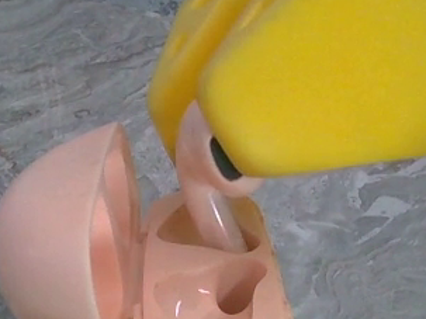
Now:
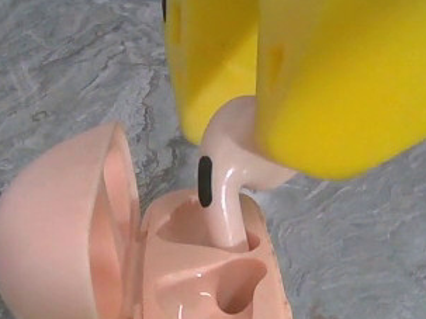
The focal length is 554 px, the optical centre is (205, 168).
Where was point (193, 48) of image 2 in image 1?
moved
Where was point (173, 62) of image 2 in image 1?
moved
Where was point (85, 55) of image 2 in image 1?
[132, 63]
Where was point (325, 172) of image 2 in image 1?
moved
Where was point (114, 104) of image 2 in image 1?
hidden
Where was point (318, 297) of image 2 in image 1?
out of view
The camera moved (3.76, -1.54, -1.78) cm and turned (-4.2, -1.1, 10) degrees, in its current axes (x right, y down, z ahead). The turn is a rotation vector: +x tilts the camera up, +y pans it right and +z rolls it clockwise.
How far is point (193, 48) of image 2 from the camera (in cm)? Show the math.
Match in image 1: it moved, so can't triangulate
Estimated depth ≈ 11.7 cm
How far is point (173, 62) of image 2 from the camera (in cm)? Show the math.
Match in image 1: it moved, so can't triangulate
Estimated depth ≈ 13.0 cm
